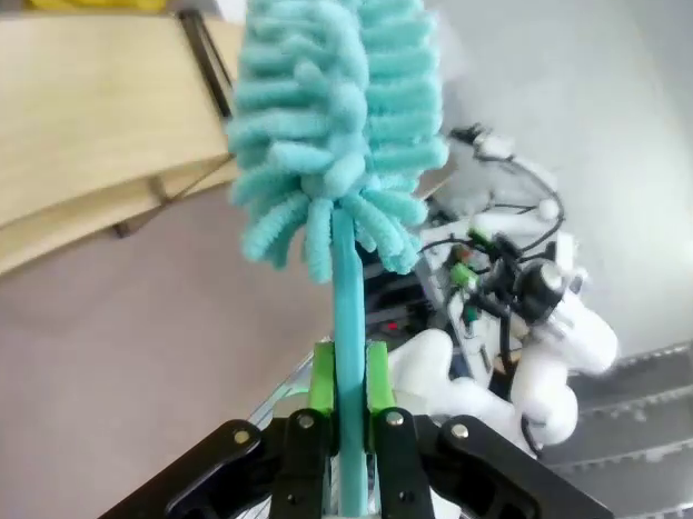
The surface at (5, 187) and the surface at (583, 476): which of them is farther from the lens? The surface at (583, 476)
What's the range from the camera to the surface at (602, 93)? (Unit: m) 2.54 metres
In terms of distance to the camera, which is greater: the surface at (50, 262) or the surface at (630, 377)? The surface at (630, 377)
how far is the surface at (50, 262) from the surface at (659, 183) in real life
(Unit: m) 3.71 metres
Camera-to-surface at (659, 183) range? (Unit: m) 2.57 metres
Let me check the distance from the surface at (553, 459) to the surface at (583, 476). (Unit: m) 0.33 metres
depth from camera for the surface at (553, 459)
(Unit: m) 2.62 metres
